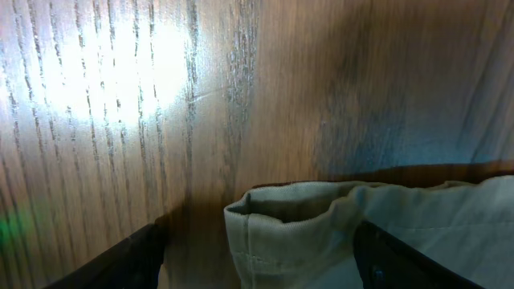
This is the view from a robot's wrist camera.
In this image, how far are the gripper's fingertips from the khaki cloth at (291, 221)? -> 0.6 in
